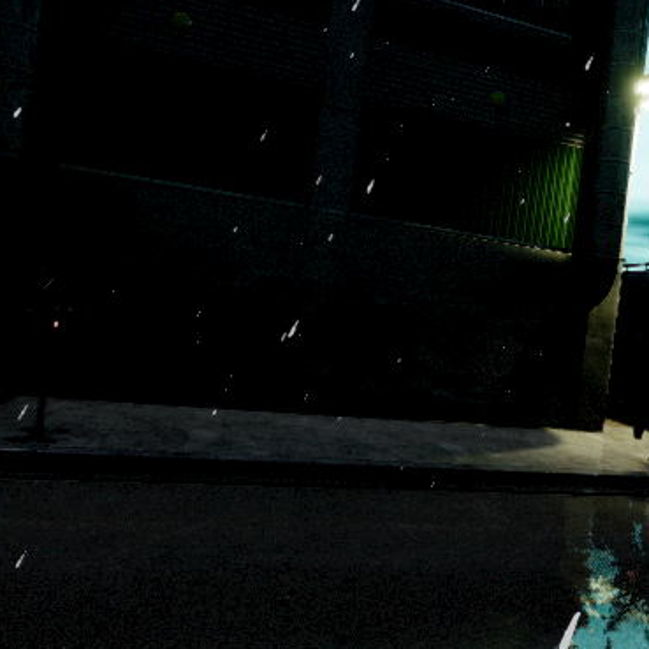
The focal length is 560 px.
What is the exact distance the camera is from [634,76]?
1325cm

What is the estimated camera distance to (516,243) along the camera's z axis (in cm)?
1444

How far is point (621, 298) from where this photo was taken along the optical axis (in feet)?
58.1

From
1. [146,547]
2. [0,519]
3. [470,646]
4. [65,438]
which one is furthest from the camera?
[65,438]

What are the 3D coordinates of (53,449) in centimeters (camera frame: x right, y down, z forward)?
(-397, 186, 925)

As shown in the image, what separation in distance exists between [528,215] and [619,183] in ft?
7.99

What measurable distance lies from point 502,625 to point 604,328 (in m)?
11.6

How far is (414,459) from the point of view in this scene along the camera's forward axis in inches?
412

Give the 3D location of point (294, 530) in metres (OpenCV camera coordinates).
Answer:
(-0.31, 2.66, 7.53)

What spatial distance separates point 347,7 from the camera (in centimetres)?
1350

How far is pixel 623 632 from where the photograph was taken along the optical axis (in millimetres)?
5471

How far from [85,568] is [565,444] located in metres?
10.8

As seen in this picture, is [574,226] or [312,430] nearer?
[312,430]

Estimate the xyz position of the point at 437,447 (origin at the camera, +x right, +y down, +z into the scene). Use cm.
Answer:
(243, 256, 1161)

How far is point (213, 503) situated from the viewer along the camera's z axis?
27.1 feet

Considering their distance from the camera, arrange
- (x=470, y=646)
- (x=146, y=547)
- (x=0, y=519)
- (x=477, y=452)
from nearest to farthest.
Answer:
(x=470, y=646)
(x=146, y=547)
(x=0, y=519)
(x=477, y=452)

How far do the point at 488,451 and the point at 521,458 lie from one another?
71 cm

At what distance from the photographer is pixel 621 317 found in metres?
17.6

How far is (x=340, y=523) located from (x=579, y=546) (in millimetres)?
3381

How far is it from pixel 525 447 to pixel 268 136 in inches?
372

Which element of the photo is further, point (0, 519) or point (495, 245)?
point (495, 245)

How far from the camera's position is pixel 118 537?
23.0 ft
